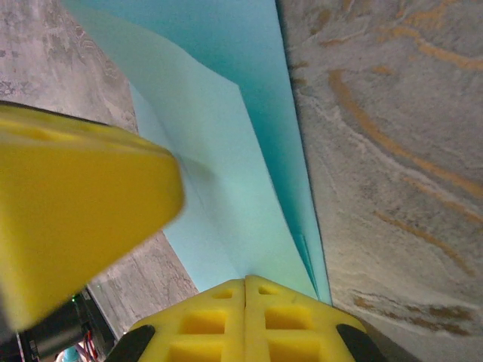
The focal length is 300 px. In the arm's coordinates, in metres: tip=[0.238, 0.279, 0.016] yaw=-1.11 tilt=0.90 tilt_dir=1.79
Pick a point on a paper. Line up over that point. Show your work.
Paper: at (230, 233)
Going straight down, the gripper lands at: (255, 287)
Gap right in the image ≈ -0.008 m
Gap up in the image ≈ 0.017 m
Image right, in the arm's axes = (cos(yaw), sin(yaw)) = (cos(-1.11), sin(-1.11)) = (0.445, -0.896)
Image up, in the arm's axes = (-sin(yaw), cos(yaw)) = (0.896, 0.445)
Move = gap right × image right + gap up × image up = -0.008 × (0.445, -0.896) + 0.017 × (0.896, 0.445) = (0.012, 0.015) m
Target = tip + move = (0.238, 0.279) + (0.012, 0.015) = (0.250, 0.294) m
Distance to move = √(0.012² + 0.015²) = 0.019 m
Lined up to begin with (within 0.02 m)? 0.019 < 0.02, so yes
